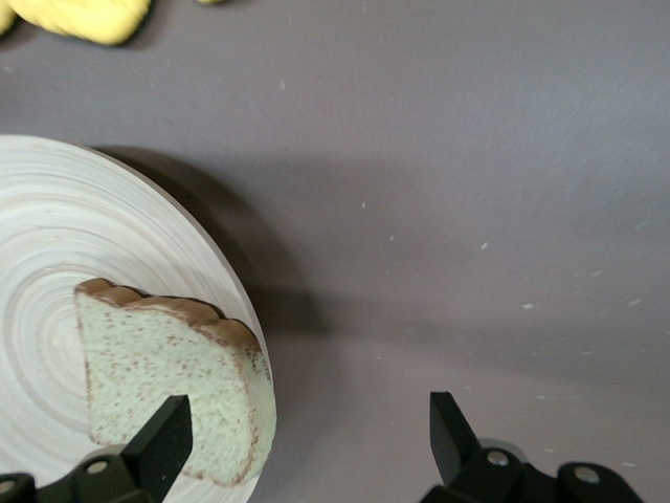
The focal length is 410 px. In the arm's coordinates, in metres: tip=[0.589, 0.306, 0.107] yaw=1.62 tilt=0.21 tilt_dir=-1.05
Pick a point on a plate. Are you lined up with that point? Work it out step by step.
Plate: at (82, 217)
Spot straight below the gripper: (347, 315)
Offset right in the image ~ -0.162 m
Offset up in the image ~ 0.063 m
Image right, in the arm's axes = (cos(yaw), sin(yaw)) = (cos(1.62), sin(1.62)) = (-0.049, 0.999)
Image up, in the arm's axes = (-sin(yaw), cos(yaw)) = (-0.999, -0.049)
Move = offset right * image right + offset up * image up = -0.162 * (-0.049, 0.999) + 0.063 * (-0.999, -0.049) = (-0.055, -0.165) m
New position = tip + move = (0.589, 0.306) + (-0.055, -0.165) = (0.534, 0.141) m
Length of the move = sqrt((-0.055)**2 + (-0.165)**2) = 0.174 m
Lined up (within 0.02 m)? 0.174 >= 0.02, so no
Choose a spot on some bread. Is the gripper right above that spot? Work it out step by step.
Bread: at (152, 348)
Spot straight below the gripper: (347, 315)
Offset right in the image ~ -0.113 m
Offset up in the image ~ -0.013 m
Image right, in the arm's axes = (cos(yaw), sin(yaw)) = (cos(1.62), sin(1.62)) = (-0.049, 0.999)
Image up, in the arm's axes = (-sin(yaw), cos(yaw)) = (-0.999, -0.049)
Move = offset right * image right + offset up * image up = -0.113 * (-0.049, 0.999) + (-0.013) * (-0.999, -0.049) = (0.019, -0.112) m
New position = tip + move = (0.589, 0.306) + (0.019, -0.112) = (0.608, 0.194) m
Length of the move = sqrt(0.019**2 + (-0.112)**2) = 0.114 m
Lined up (within 0.02 m)? 0.114 >= 0.02, so no
